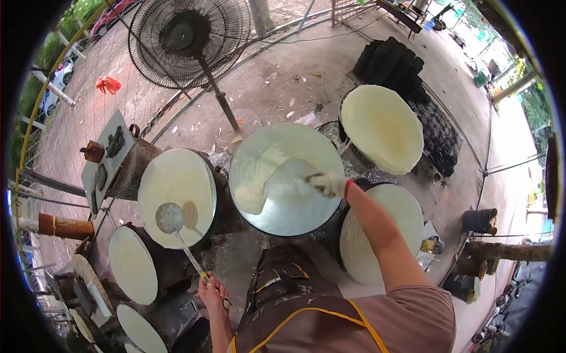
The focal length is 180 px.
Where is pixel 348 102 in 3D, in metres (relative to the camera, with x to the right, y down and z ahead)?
(0.246, -0.296, 0.625)

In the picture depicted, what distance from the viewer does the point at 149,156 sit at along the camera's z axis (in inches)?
30.02

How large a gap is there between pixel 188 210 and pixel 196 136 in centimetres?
116.4

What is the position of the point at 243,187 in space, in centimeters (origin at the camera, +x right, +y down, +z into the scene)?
(-13.3, 2.8, 58.3)

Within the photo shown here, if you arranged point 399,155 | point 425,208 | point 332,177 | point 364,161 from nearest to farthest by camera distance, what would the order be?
point 332,177, point 399,155, point 364,161, point 425,208

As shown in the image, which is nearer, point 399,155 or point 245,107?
point 399,155

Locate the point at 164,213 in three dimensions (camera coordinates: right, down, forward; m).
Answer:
(-0.366, 0.103, 0.457)

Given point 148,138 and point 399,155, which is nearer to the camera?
point 399,155

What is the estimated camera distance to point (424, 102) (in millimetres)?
1451

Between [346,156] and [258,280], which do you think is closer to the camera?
[258,280]

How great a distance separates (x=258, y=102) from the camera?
1.564 metres

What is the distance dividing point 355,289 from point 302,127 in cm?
61.6

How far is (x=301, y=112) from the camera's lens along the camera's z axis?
5.091 ft

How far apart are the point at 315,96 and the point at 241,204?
1.422 m

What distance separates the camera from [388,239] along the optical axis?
343 millimetres

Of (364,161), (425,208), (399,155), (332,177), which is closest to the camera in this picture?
(332,177)

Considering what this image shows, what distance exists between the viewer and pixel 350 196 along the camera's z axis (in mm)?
476

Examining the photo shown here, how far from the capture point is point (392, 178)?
1477 millimetres

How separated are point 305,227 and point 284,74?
64.82 inches

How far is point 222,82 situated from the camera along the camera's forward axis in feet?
5.364

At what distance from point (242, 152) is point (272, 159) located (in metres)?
0.108

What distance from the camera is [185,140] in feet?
4.932

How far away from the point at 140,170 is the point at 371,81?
6.088 feet
